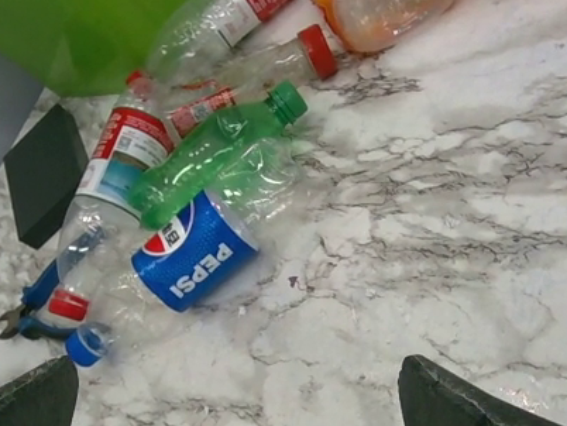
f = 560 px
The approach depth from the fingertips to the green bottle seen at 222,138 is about twenty-eight centimetres.
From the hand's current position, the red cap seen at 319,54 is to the right.
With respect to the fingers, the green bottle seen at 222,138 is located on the left.
